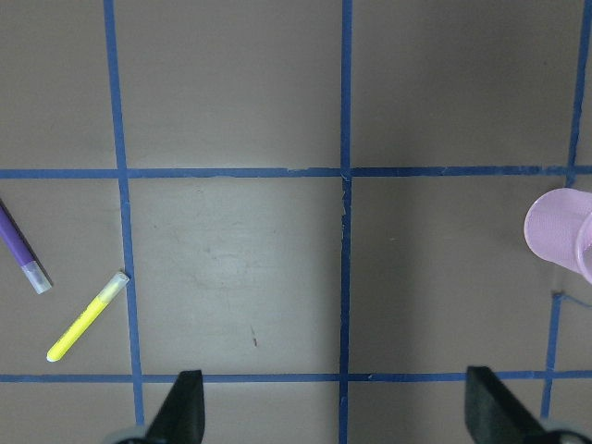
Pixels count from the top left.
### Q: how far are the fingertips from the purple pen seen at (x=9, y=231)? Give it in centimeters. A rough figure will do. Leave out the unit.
45

